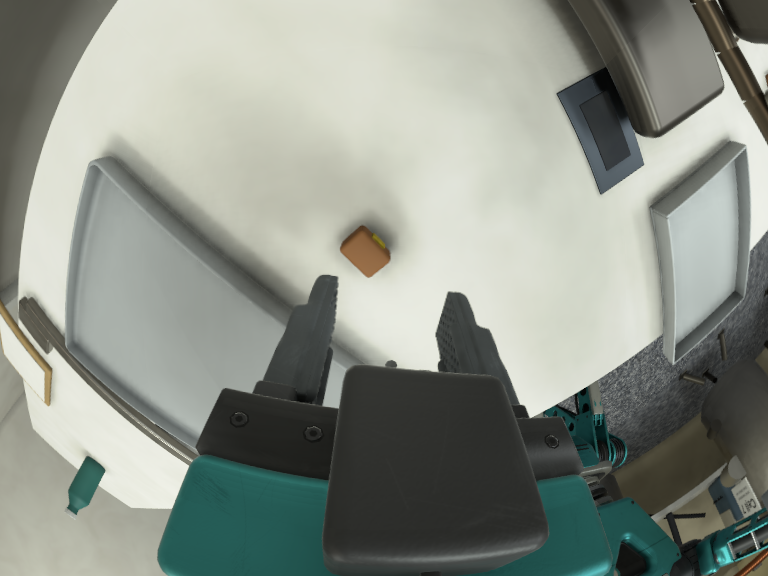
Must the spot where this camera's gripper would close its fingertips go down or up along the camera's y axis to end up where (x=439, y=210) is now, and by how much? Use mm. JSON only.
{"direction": "up", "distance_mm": 62}

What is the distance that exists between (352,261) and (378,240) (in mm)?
22

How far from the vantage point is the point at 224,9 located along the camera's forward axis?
0.127 meters

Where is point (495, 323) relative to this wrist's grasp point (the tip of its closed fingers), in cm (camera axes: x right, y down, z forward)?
(9.2, 2.0, 9.1)

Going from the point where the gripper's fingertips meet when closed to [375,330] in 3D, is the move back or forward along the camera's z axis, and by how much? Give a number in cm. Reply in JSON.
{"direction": "forward", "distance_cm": 9.5}

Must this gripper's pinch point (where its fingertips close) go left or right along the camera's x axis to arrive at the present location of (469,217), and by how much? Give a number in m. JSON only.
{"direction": "right", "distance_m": 0.056}

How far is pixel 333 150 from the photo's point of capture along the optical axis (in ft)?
0.600

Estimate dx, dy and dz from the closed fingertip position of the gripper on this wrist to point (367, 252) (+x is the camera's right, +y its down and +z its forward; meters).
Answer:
(-0.014, -0.033, 0.043)

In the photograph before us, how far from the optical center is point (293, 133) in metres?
0.176

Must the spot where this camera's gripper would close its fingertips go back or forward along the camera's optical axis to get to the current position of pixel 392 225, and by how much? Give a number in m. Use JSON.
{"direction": "forward", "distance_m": 0.050}

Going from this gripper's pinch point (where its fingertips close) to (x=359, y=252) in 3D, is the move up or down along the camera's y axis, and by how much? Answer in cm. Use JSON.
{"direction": "up", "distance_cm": 3.3}

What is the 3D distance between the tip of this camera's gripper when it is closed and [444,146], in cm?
10.9

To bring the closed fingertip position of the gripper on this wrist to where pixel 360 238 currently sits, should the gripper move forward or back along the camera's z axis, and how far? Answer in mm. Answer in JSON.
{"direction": "forward", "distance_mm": 38}

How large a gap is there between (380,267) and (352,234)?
29 mm

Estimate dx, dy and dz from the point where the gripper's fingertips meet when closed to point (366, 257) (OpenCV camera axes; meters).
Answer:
(-0.014, -0.030, 0.045)

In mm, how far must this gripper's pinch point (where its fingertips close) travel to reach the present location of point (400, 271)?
72

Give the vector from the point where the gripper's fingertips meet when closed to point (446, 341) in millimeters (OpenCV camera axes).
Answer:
(26, 16, -16)

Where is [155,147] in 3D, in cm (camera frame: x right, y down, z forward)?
(-17.5, -10.7, 17.3)

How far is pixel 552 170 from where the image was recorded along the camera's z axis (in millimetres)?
184

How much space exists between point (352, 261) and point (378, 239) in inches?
0.89
